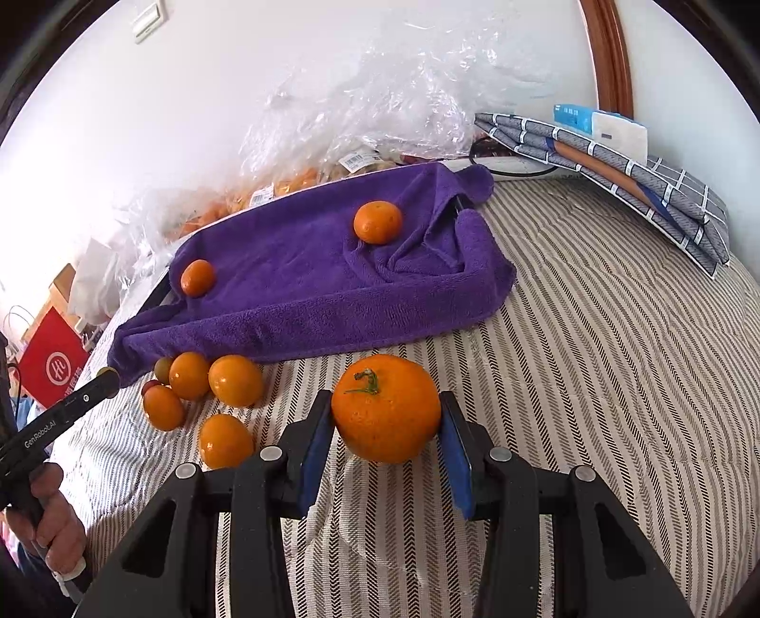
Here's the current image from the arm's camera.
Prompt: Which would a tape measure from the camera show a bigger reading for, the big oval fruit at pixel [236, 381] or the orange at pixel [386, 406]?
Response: the big oval fruit

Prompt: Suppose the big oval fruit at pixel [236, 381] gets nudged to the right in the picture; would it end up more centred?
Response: yes

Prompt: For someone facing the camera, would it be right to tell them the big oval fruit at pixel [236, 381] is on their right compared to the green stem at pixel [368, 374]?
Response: yes

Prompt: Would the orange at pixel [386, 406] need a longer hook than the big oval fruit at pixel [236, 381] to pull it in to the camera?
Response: no

